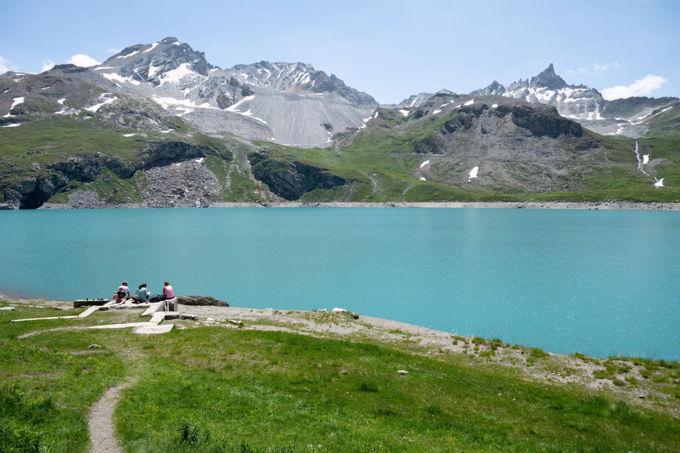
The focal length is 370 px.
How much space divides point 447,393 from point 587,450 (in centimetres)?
559

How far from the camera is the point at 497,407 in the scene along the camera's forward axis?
51.7 ft

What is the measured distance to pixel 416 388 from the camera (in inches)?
675

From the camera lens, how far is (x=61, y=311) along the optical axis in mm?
30000

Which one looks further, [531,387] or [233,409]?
[531,387]

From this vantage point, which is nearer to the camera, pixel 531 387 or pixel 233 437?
pixel 233 437

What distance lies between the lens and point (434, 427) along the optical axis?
13531 millimetres

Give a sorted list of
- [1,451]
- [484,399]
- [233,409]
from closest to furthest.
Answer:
1. [1,451]
2. [233,409]
3. [484,399]

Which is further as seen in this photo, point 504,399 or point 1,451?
point 504,399

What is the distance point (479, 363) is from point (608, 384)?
6.67 meters

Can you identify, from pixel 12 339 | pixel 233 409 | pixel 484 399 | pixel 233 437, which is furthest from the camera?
pixel 12 339

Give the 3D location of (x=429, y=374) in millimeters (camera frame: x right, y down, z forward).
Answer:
(4708, 7822, 19578)

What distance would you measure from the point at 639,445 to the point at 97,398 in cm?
1941

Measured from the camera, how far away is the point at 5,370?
1438 centimetres

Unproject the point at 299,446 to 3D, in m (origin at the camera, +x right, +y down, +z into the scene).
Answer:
(-1.22, 6.63, 11.14)

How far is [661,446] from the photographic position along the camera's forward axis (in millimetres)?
13047

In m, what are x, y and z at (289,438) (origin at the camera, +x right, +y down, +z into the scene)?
(-1.61, 6.77, 11.81)

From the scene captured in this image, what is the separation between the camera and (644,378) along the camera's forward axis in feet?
69.8

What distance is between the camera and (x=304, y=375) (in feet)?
59.2

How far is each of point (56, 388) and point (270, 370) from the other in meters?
8.64

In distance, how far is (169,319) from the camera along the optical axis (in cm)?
2916

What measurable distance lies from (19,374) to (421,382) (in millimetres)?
16889

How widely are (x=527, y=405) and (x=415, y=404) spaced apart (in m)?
5.13
